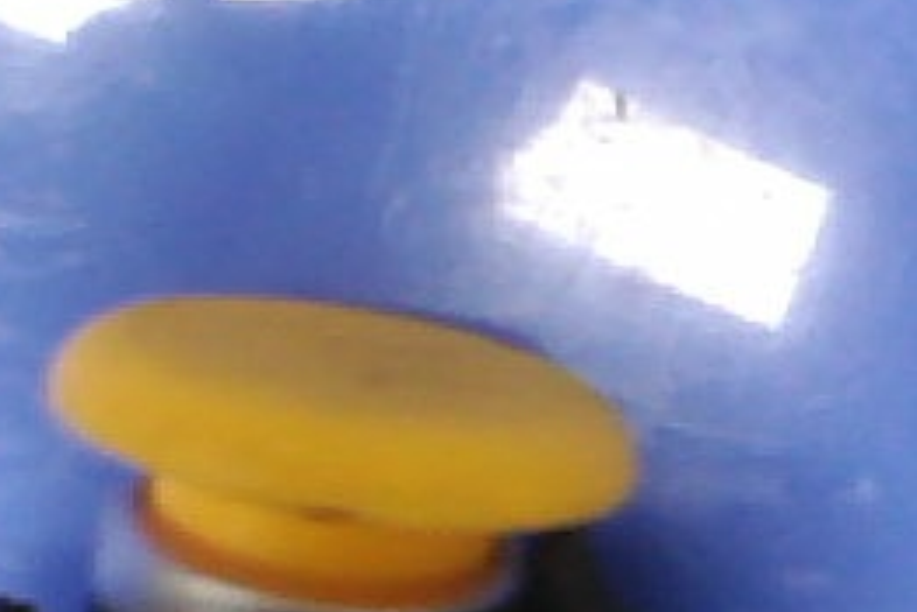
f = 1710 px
what length is the round yellow cap 4.1cm
